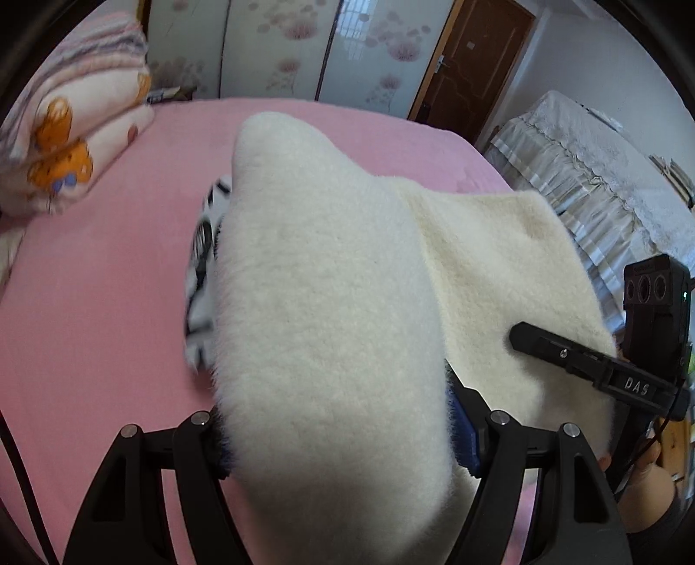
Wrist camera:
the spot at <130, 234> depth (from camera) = 38.2 centimetres
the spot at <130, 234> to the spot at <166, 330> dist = 24.3 centimetres
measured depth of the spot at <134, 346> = 28.4 centimetres
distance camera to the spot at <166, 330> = 31.2 centimetres
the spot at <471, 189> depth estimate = 77.3 centimetres
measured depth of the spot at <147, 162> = 52.4 centimetres
